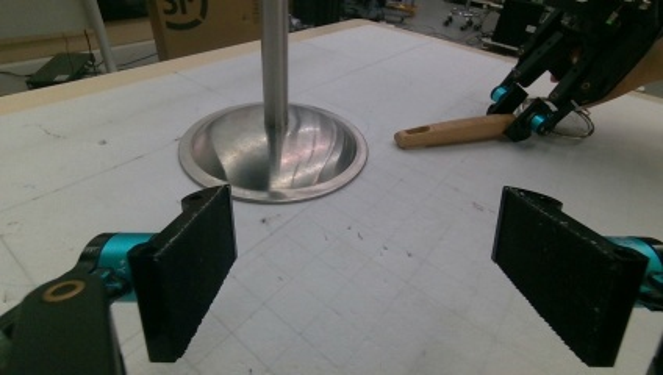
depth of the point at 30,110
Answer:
0.29 metres.
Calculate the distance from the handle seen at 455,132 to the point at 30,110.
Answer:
Roughly 0.37 metres in a straight line.
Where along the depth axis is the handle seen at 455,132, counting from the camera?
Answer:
0.31 metres from the camera.
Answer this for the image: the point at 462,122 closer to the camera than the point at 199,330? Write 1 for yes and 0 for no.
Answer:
0
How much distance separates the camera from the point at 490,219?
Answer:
I'd estimate 0.23 metres.
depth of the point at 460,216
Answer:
0.23 metres, roughly.
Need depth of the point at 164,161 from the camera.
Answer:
The camera is 0.25 metres from the point at 164,161.
